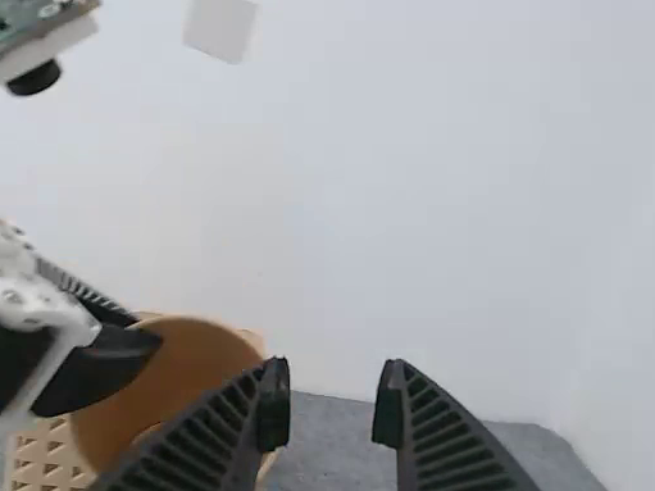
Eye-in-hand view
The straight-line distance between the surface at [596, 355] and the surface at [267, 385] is 28 inches.
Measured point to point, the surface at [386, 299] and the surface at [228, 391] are 22 inches apart.
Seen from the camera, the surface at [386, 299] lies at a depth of 26 inches.
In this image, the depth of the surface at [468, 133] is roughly 25 inches.
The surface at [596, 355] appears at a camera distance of 28 inches.
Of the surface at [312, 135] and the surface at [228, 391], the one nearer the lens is the surface at [228, 391].
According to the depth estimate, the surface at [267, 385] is 5 inches from the camera.
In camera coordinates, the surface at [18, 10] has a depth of 5 inches.
